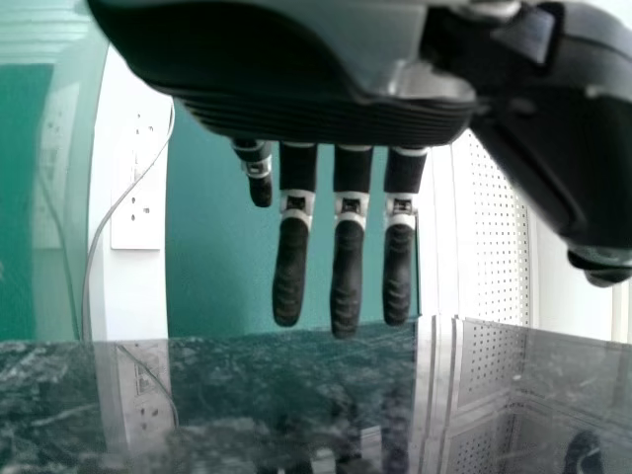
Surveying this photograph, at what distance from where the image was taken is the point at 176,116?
63.3 cm
